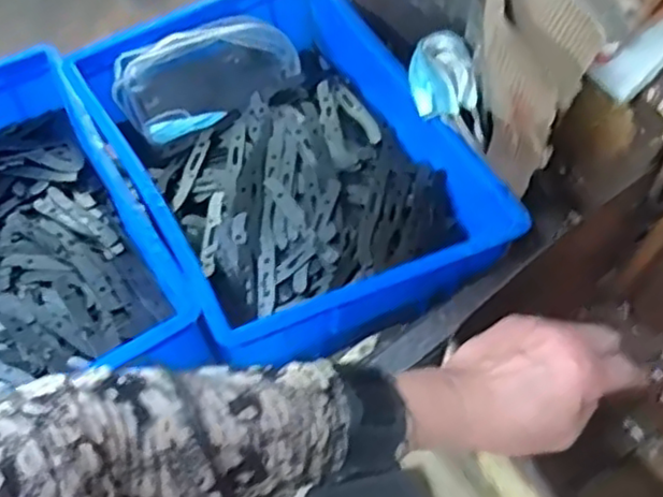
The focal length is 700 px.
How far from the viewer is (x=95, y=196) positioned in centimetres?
77.2

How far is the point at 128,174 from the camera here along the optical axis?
68.9 cm

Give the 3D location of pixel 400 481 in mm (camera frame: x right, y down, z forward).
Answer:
(37, 126, 376)

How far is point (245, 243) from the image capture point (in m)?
0.71

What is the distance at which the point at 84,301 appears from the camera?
26.86 inches

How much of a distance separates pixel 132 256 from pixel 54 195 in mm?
129

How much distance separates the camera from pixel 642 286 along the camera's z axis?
63.4 centimetres

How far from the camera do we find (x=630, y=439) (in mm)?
606

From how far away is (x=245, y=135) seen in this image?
79.8 cm

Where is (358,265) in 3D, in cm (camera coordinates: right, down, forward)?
(2.6, 1.7, 69.3)

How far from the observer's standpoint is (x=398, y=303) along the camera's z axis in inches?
25.16

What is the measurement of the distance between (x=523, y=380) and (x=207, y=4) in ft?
1.88

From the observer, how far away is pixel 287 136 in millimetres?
785

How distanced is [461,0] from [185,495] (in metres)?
0.50

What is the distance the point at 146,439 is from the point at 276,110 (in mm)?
556

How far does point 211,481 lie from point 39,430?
8.9 centimetres

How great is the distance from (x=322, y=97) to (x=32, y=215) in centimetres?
34.4

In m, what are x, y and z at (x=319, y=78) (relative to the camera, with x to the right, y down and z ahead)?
(-0.015, -0.201, 0.841)
